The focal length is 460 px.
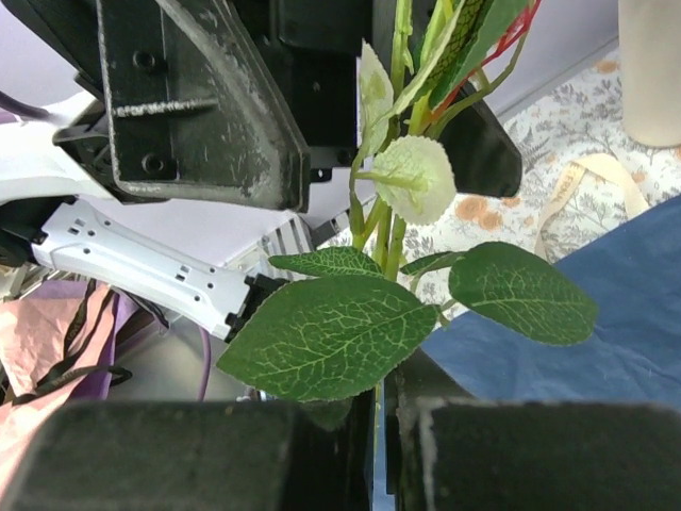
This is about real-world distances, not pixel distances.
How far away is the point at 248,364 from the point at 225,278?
416 mm

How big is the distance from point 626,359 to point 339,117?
1.181 ft

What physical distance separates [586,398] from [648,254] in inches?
6.26

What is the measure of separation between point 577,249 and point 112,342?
746 millimetres

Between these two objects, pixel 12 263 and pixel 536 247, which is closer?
pixel 12 263

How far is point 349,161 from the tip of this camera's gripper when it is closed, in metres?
0.080

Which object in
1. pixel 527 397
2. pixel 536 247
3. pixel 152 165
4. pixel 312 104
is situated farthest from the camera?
pixel 536 247

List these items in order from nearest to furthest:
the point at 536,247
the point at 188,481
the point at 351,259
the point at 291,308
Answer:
the point at 188,481
the point at 291,308
the point at 351,259
the point at 536,247

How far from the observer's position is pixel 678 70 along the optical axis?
43.3 cm

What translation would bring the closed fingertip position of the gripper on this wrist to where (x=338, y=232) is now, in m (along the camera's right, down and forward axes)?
(-0.014, -0.056, 0.590)

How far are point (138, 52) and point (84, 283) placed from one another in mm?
1052

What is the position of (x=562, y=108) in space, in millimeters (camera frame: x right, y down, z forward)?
(321, -213, 637)

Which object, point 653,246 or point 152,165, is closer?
point 152,165

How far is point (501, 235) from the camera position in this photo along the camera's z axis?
55.7 centimetres

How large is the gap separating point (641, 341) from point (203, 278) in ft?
1.395

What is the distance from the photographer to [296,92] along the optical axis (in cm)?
18.5

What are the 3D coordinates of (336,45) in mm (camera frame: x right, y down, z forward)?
(-1, -81, 179)

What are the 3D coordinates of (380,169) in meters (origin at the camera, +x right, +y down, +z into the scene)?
(0.009, -0.020, 0.105)

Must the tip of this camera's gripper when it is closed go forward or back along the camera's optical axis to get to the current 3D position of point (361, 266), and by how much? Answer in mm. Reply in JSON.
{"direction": "back", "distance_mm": 27}

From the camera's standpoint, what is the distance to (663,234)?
1.403 ft

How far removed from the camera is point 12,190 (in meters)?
0.373

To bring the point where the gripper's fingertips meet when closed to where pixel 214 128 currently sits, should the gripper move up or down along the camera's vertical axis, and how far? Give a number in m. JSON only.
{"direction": "up", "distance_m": 0.051}

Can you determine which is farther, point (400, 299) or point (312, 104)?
point (312, 104)

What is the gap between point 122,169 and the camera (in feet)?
0.476

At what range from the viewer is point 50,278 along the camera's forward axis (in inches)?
42.27

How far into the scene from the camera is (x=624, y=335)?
0.405 meters

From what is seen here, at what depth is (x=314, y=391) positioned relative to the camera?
0.267ft
